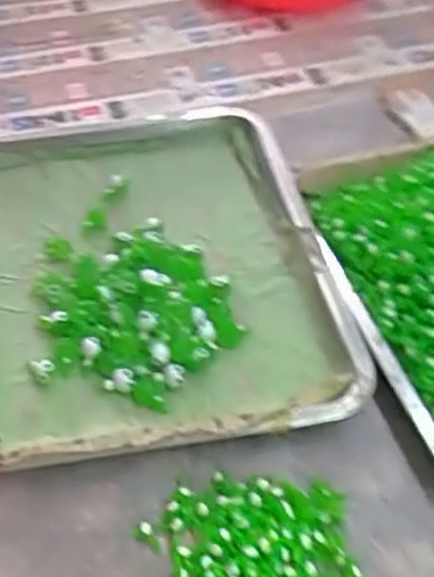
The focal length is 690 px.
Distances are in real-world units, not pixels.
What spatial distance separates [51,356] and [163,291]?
8.7 cm

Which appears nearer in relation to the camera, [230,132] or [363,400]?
[363,400]

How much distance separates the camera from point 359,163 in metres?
0.564

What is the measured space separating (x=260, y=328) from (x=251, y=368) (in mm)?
33

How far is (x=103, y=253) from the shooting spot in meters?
0.510

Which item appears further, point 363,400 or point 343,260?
point 343,260

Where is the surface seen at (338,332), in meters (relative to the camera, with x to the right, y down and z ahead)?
(0.078, 0.030, 0.459)

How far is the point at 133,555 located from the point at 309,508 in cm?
10.3

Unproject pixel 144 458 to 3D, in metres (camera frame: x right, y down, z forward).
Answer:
(-0.044, 0.102, 0.406)

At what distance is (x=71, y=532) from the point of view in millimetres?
376

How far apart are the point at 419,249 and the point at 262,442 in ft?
0.563

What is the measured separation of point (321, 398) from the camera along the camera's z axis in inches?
16.56

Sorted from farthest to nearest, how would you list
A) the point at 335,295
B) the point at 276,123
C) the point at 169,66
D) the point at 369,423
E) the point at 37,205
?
the point at 169,66, the point at 276,123, the point at 37,205, the point at 335,295, the point at 369,423

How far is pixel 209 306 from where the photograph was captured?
0.476 metres

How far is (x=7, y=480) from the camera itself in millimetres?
395

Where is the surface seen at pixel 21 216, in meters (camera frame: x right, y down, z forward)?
(-0.152, -0.056, 0.534)

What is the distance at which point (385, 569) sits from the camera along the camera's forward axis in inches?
14.61

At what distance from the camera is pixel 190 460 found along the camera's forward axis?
0.404 metres

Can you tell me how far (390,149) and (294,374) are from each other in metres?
0.224

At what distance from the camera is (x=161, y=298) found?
0.464m

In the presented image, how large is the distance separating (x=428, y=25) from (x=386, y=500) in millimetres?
498

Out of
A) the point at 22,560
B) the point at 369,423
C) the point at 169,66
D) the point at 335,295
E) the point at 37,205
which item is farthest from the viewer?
the point at 169,66

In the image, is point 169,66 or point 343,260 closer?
point 343,260
